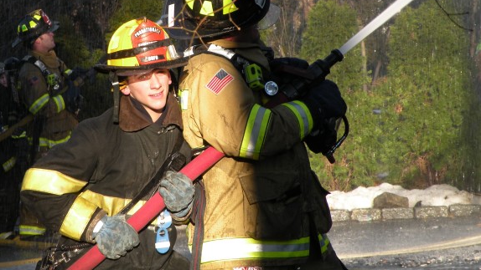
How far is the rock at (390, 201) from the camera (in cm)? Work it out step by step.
Opposite edges: (372, 201), (408, 199)
Real size ≈ 38.5 cm
Size in the image = √((408 − 372)² + (201 − 199)²) = 36 px
Focal length ≈ 1740 px
Depth = focal length × real size ÷ size in the image = 1740 × 38.5 ÷ 36 = 1860.8 cm
